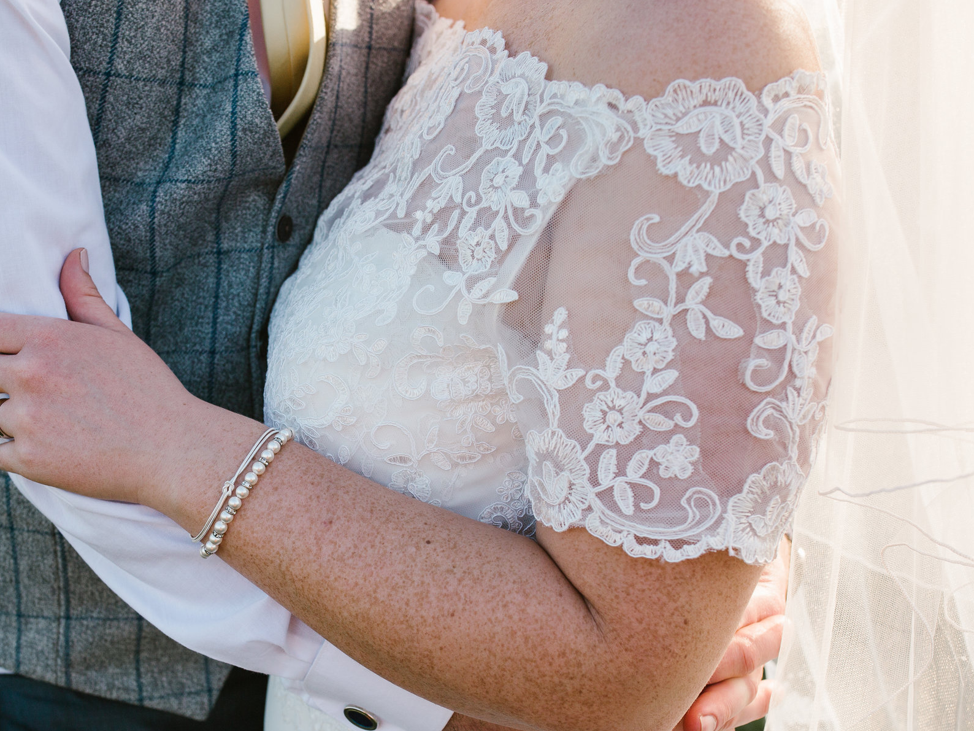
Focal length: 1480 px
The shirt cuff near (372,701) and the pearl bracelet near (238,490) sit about 15.0 cm from each other.
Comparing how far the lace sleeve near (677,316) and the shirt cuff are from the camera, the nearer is the lace sleeve.
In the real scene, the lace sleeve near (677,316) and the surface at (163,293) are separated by 31.9 cm, point to point.
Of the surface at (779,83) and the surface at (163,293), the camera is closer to the surface at (779,83).
